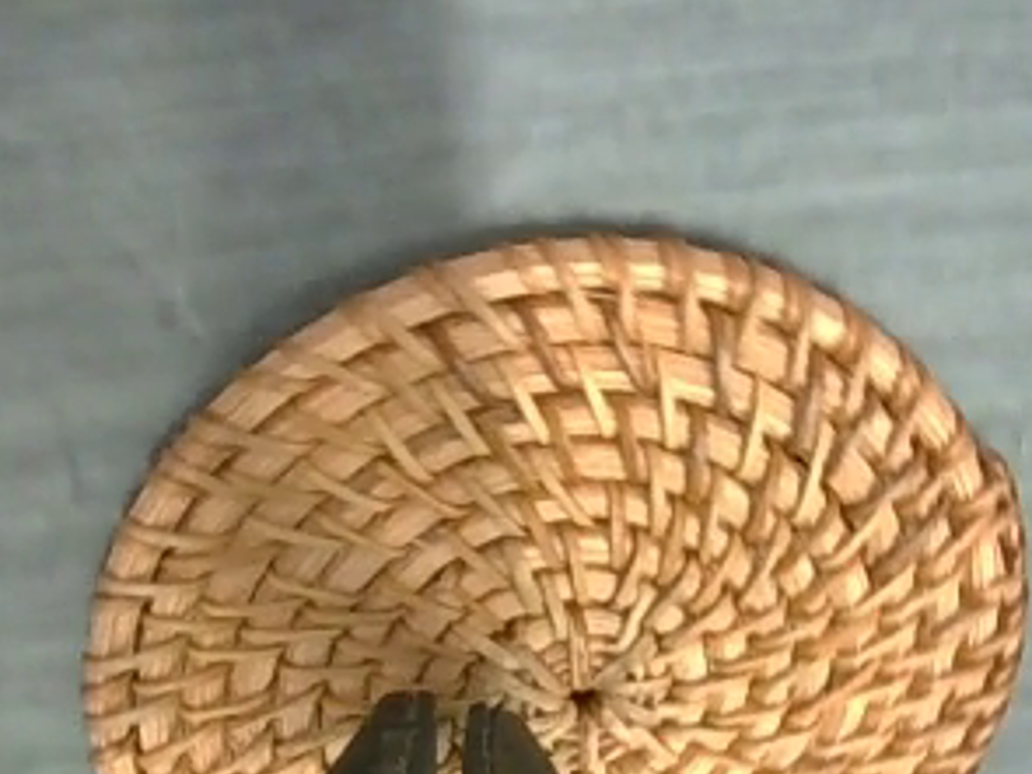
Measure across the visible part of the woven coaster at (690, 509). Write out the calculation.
Real span: about 10.0 cm
Edge pixels: (107, 555), (1026, 593)
Apparent span = sqrt((1026 - 107)^2 + (593 - 555)^2) = 920 px
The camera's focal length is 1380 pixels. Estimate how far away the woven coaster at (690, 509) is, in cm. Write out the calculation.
Depth = focal length * real span / apparent span = 1380 * 10.0 / 920 = 15.0 cm
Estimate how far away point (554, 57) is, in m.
0.126
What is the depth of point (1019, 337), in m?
0.146
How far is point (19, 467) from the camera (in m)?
0.139
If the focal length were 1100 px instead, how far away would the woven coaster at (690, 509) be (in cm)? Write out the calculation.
Depth = focal length * real span / apparent span = 1100 * 10.0 / 920 = 12.0 cm
